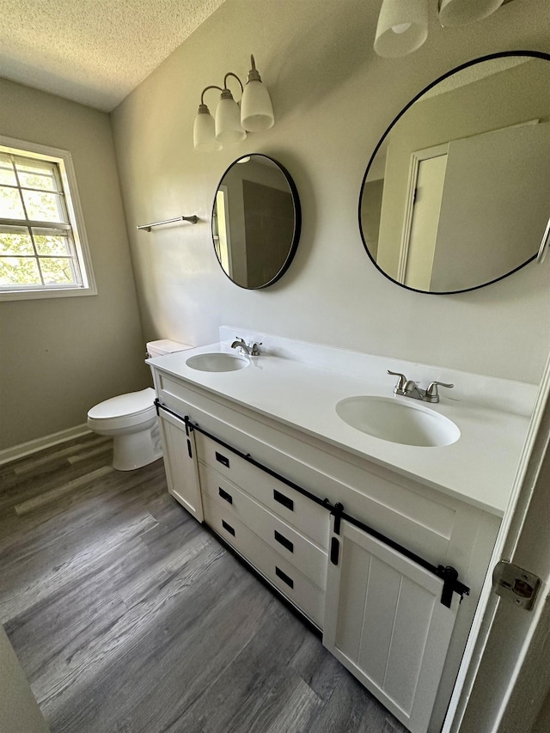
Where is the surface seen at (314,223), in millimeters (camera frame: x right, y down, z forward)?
(182, -649, 1298)

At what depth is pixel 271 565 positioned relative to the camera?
3.90 ft

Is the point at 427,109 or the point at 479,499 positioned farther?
the point at 427,109

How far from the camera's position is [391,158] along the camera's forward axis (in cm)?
102

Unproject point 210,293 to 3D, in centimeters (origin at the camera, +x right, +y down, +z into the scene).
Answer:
(-43, -49, 190)

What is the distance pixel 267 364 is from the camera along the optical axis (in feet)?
4.75

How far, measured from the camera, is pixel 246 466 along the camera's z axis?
3.71 feet

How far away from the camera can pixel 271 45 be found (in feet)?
4.02

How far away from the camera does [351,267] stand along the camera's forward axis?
48.1 inches

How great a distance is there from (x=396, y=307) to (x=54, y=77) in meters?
2.50

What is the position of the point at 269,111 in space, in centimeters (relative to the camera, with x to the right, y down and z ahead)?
(-2, -108, 121)

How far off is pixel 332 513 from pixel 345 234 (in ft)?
3.51

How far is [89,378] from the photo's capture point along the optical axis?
2535mm

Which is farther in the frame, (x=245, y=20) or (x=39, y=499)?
(x=39, y=499)

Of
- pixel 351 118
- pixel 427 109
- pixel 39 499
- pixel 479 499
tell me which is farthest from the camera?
pixel 39 499

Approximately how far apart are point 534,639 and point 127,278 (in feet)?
9.86

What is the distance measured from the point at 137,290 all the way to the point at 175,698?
265cm

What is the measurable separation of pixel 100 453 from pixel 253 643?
1.82m

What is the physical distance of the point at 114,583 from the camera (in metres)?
1.31

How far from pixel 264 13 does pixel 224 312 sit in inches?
52.7

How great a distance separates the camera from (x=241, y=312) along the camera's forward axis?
173 centimetres

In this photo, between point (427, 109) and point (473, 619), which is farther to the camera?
point (427, 109)

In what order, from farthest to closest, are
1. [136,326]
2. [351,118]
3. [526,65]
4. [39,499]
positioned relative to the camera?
[136,326], [39,499], [351,118], [526,65]
